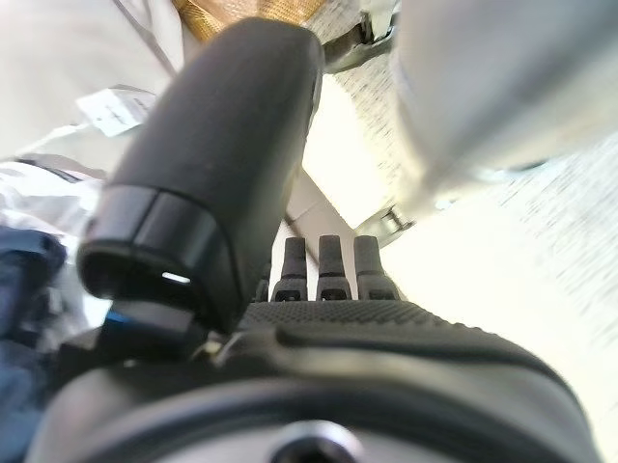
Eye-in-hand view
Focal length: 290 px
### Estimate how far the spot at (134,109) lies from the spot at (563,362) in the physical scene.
109.2 centimeters

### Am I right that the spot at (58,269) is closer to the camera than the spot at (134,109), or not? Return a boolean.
True

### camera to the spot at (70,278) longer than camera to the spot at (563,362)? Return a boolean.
False

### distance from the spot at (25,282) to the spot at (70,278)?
3.5 centimeters

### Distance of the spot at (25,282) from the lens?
26.6 centimeters

